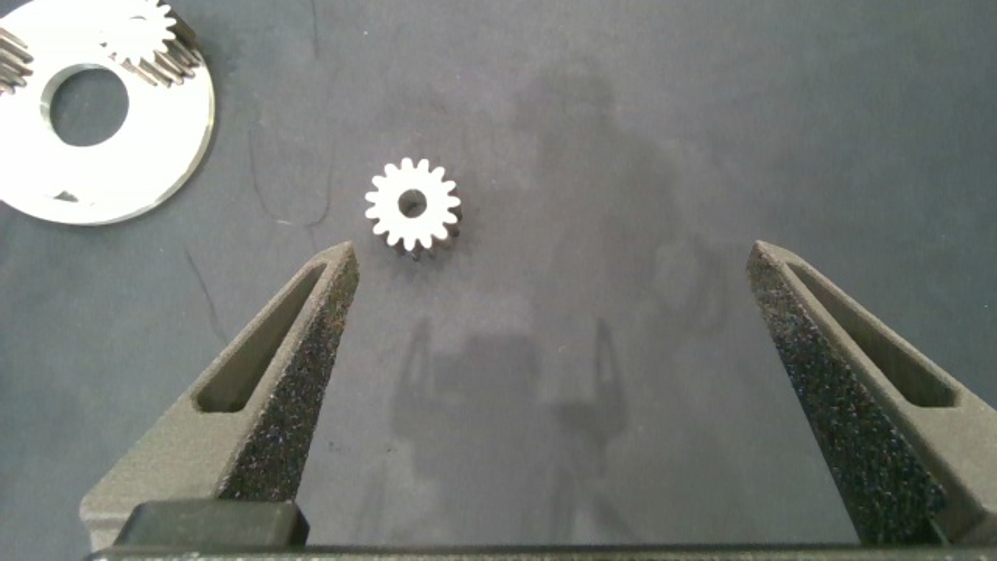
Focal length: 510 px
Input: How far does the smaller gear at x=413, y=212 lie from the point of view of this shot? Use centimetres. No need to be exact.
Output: 29
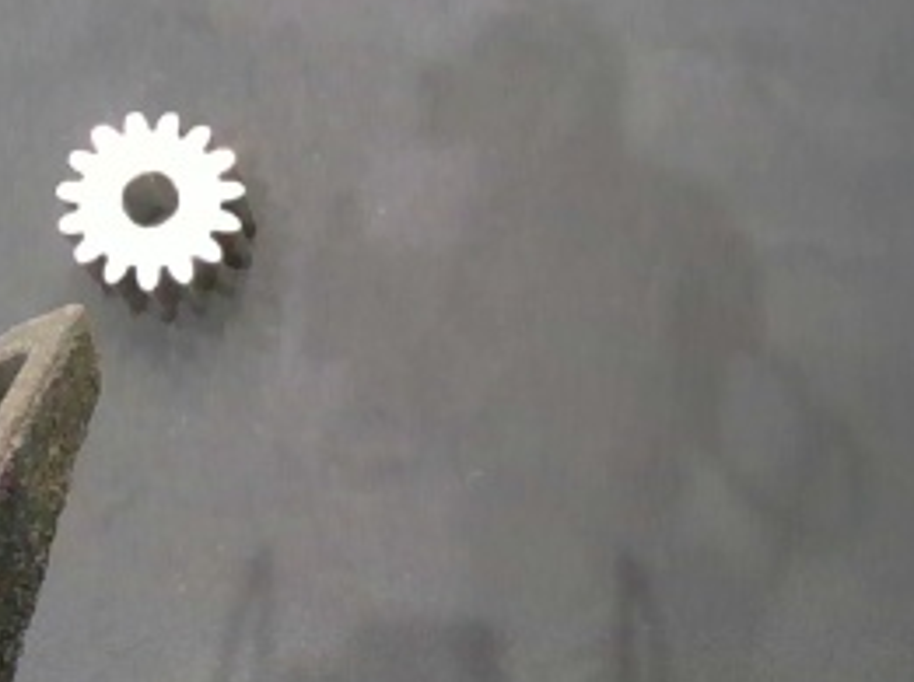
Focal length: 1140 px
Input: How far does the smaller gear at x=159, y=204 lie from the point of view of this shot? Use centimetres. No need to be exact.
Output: 32
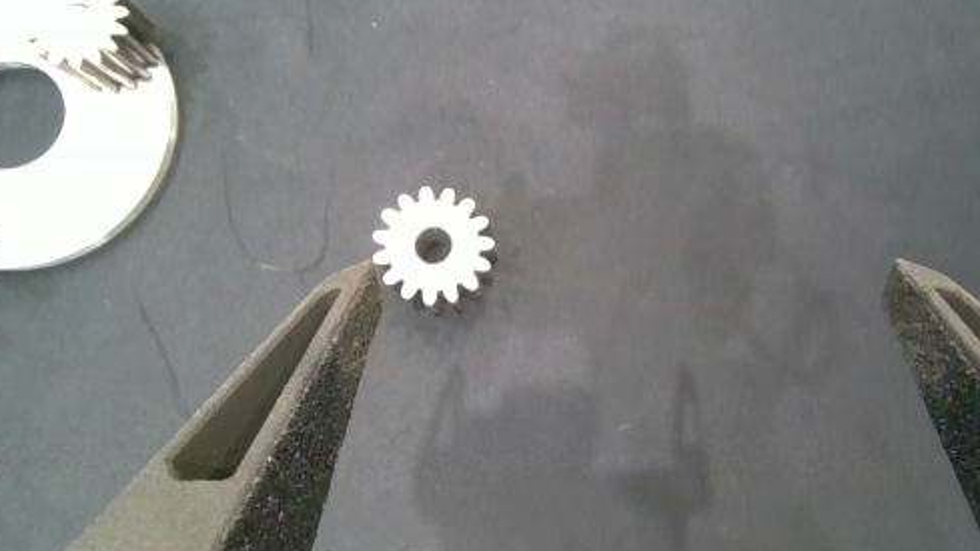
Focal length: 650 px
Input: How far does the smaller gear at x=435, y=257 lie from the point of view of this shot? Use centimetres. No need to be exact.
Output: 29
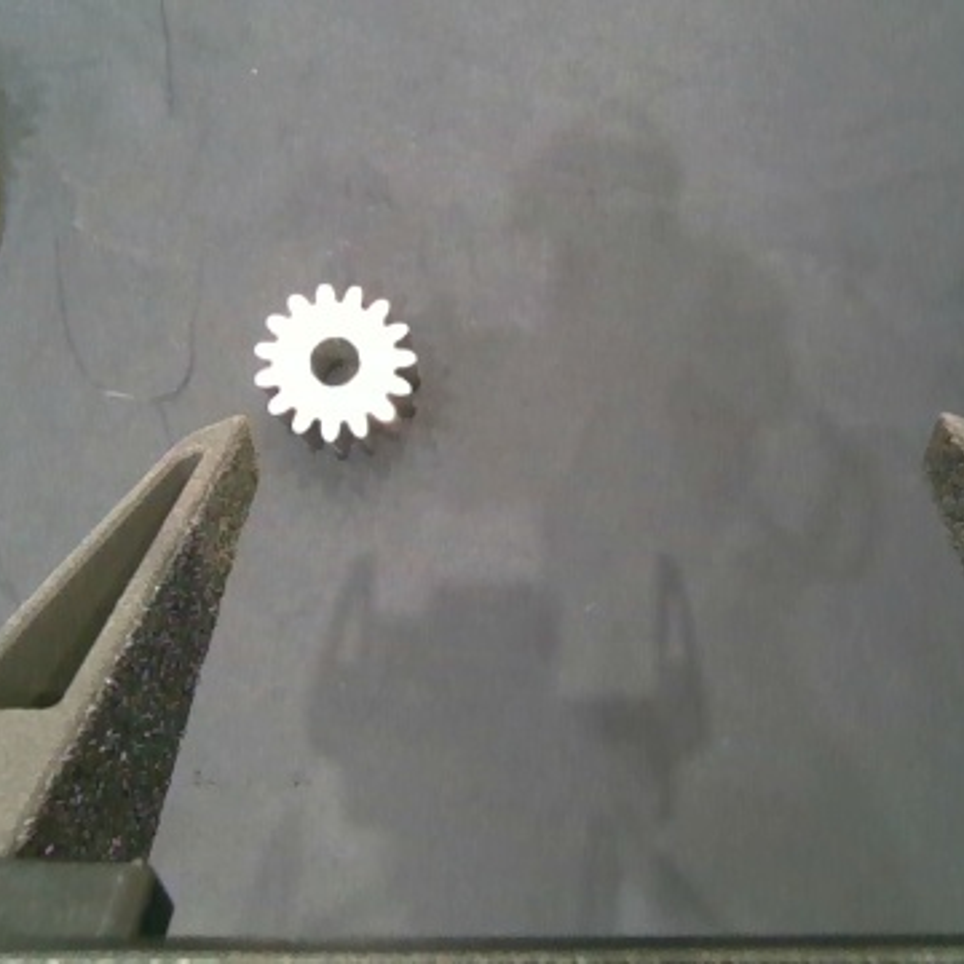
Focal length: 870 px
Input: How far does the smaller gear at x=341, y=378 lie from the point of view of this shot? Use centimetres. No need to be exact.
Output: 29
